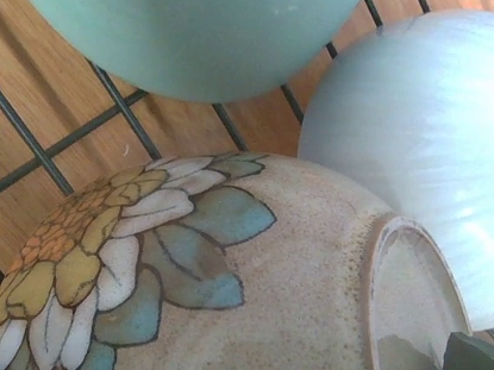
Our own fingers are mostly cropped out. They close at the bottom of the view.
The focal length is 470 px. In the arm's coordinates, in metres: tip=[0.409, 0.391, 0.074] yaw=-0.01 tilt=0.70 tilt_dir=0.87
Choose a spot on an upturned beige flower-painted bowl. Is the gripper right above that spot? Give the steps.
Upturned beige flower-painted bowl: at (238, 320)
Where the gripper would land: (224, 363)
Gap right in the picture ≈ -0.011 m, after correcting for the viewing angle (in raw pixels, the point is right of the landing spot)
Gap up in the picture ≈ 0.014 m
Picture right, in the arm's axes = (cos(yaw), sin(yaw)) = (cos(-0.01), sin(-0.01)) = (1.000, -0.010)
Picture up, in the arm's axes = (-sin(yaw), cos(yaw)) = (0.010, 1.000)
Move = gap right × picture right + gap up × picture up = -0.011 × (1.000, -0.010) + 0.014 × (0.010, 1.000) = (-0.011, 0.014) m
New position = tip + move = (0.409, 0.391) + (-0.011, 0.014) = (0.398, 0.405) m
Distance to move = √((-0.011)² + 0.014²) = 0.018 m
Lined up (within 0.02 m)? 0.018 < 0.02, so yes
